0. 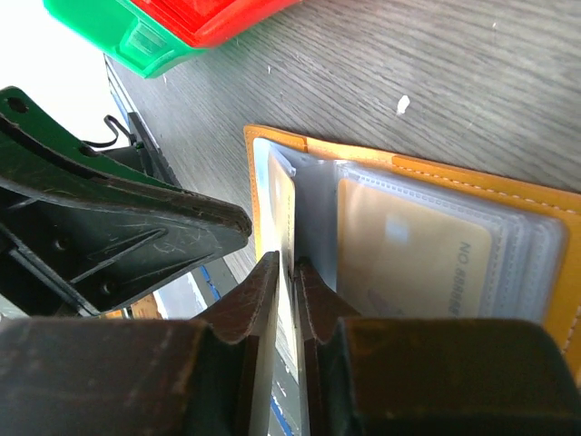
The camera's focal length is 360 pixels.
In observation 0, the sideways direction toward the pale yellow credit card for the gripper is right.
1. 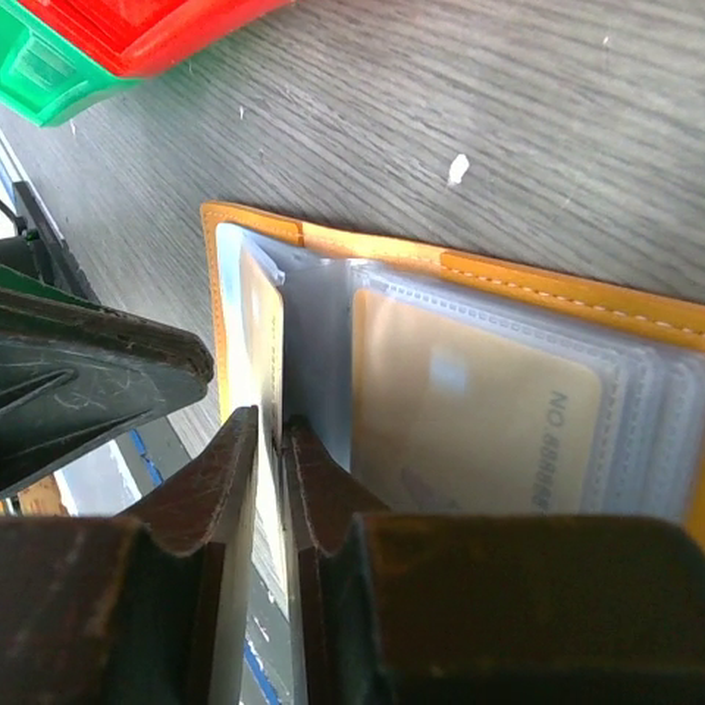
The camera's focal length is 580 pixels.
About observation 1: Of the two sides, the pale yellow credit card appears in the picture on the right.
